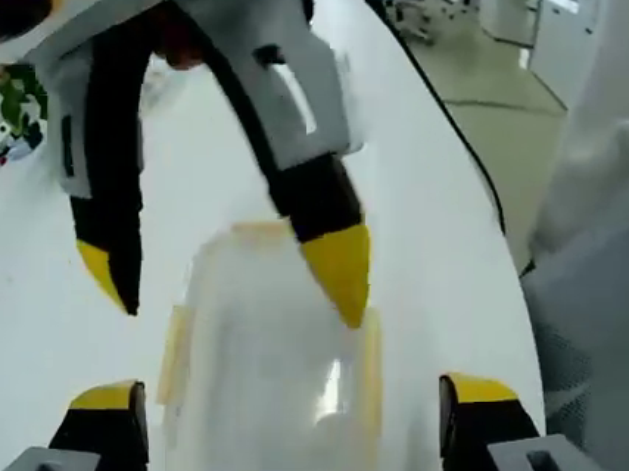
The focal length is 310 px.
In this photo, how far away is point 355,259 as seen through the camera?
0.328 feet

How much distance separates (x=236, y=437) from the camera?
18.5cm

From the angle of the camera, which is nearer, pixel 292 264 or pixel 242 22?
pixel 242 22

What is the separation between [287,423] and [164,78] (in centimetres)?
66.1

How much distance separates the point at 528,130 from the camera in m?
1.609

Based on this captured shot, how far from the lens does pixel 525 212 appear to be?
1.261 meters

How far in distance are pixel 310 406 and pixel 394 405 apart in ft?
0.195

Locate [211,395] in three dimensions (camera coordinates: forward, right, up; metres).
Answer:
(0.204, -0.076, -0.121)

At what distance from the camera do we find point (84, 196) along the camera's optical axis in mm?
99

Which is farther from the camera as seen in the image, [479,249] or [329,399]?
[479,249]

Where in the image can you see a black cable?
(438, 105)

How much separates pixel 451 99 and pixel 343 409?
2.111 m

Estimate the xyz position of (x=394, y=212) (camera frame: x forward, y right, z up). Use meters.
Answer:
(0.288, 0.075, 0.021)

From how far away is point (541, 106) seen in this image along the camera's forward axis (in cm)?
177.4

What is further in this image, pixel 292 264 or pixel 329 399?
pixel 292 264

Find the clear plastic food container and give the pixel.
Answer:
(268, 398)

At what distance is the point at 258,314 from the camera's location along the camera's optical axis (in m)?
0.241

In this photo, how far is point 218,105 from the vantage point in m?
0.440

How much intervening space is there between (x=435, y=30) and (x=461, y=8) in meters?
1.289
